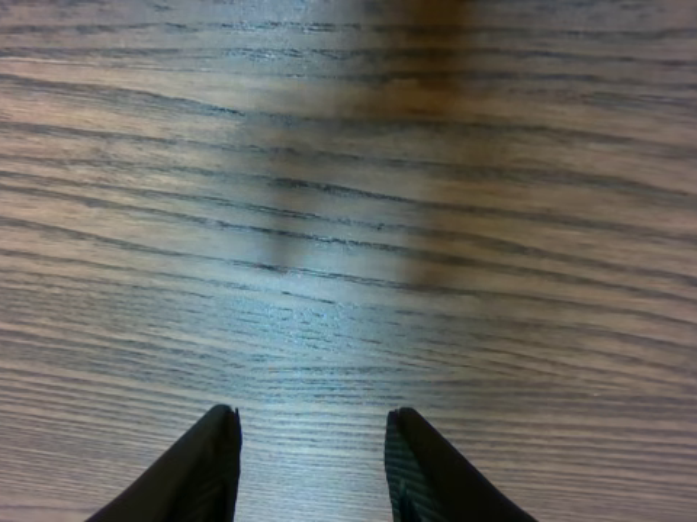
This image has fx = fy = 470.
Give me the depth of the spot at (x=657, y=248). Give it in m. About 0.105 meters.
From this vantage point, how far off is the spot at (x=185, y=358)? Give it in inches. 5.1 inches from the camera.
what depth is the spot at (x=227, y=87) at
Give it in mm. 89 millimeters.
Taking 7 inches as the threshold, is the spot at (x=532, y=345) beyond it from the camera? nope
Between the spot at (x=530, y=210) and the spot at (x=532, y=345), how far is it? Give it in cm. Approximately 3.8 centimeters.
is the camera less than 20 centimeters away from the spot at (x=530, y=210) yep
